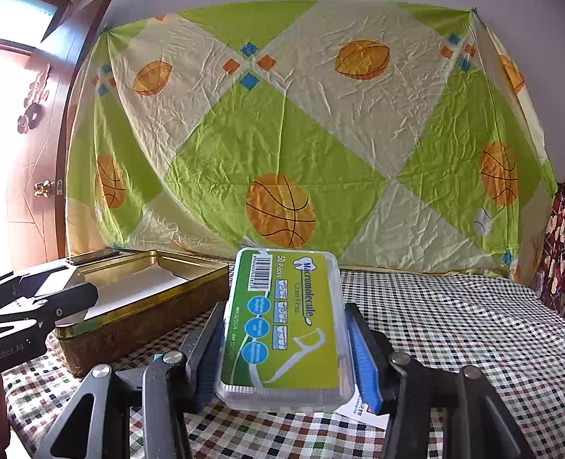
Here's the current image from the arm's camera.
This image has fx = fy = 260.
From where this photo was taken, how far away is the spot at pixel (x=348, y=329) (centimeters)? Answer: 10 centimetres
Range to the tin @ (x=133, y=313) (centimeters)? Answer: 22 centimetres
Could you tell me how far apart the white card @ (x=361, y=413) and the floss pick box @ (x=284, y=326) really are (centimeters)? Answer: 12 centimetres
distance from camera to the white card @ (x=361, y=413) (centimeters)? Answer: 14 centimetres
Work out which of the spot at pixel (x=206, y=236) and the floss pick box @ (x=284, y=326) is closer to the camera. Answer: The floss pick box @ (x=284, y=326)
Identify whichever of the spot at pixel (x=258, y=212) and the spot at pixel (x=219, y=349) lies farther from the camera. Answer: The spot at pixel (x=258, y=212)
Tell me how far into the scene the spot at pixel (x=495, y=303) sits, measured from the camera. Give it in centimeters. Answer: 34 centimetres
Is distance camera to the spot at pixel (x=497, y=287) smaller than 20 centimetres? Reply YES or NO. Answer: NO
